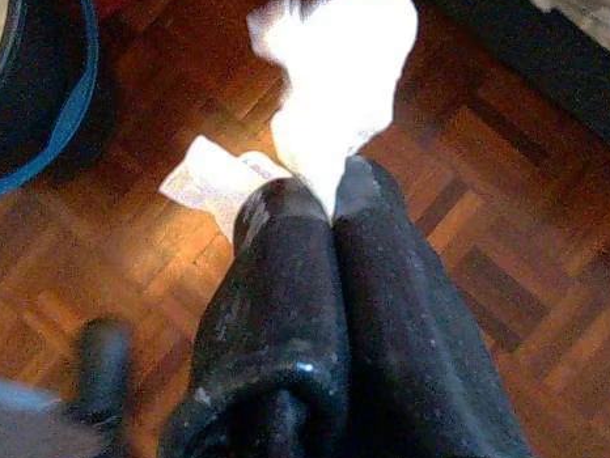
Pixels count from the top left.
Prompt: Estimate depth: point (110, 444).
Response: Close to 63.9 cm.

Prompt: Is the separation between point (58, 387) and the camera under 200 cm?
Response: Yes.

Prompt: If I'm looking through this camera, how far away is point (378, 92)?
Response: It's 9.3 cm away.

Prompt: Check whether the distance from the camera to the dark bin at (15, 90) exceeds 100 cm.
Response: No.

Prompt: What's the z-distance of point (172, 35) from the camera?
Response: 68.3 cm from the camera.

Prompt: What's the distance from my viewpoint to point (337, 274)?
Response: Close to 6.1 cm.

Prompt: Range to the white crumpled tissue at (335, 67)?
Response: I'd say 9.0 cm.

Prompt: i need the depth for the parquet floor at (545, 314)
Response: About 70.1 cm from the camera.

